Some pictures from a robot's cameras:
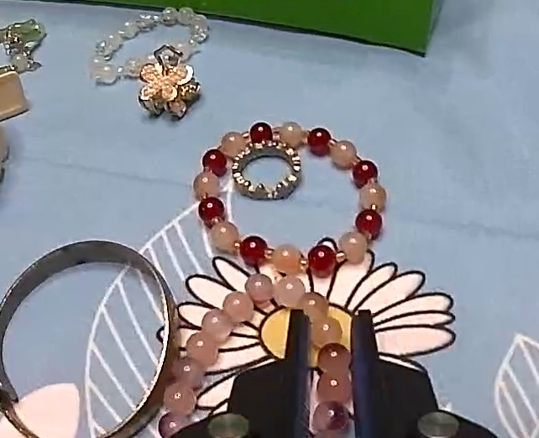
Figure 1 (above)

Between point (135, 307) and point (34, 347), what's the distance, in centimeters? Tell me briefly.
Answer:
approx 3.3 cm
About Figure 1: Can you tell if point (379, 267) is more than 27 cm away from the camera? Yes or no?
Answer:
No.
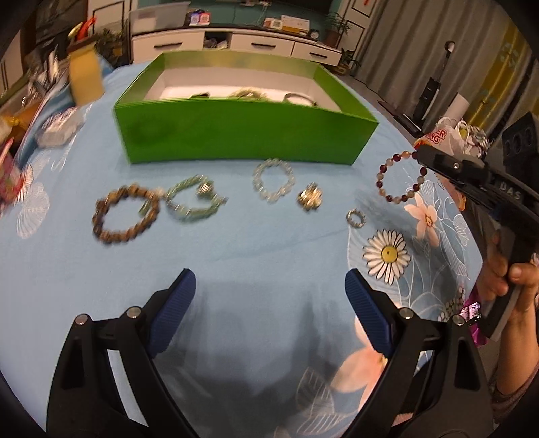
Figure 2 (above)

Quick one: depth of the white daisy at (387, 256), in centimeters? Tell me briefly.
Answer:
Estimated at 18.9 cm.
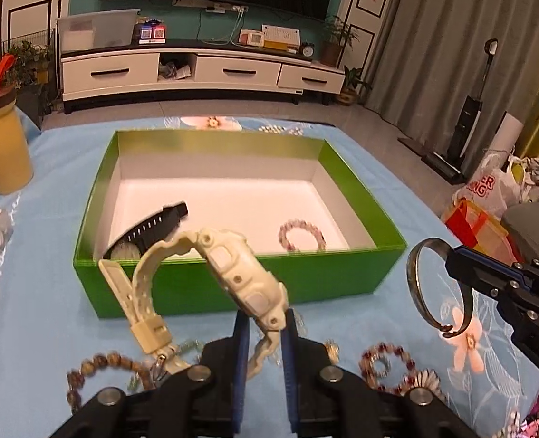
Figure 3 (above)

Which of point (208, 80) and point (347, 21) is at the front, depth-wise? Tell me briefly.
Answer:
Point (208, 80), it seems.
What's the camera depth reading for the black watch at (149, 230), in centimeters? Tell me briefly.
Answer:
Approximately 26.3 cm.
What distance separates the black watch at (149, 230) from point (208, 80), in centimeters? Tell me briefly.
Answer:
Roughly 174.8 cm.
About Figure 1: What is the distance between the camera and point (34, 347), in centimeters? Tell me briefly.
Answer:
About 13.5 cm.
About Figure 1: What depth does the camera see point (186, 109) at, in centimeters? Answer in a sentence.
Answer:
The camera is 18.7 cm from point (186, 109).
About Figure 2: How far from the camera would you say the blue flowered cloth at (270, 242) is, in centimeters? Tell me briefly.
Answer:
About 17.1 cm.
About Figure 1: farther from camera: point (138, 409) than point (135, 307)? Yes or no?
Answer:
No.
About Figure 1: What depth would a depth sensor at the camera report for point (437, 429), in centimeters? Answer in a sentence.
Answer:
Point (437, 429) sits about 7.7 cm away.
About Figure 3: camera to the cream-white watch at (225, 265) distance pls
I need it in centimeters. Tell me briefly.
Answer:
Approximately 10.1 cm.
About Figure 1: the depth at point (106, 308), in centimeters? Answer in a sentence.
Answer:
Point (106, 308) sits about 14.1 cm away.
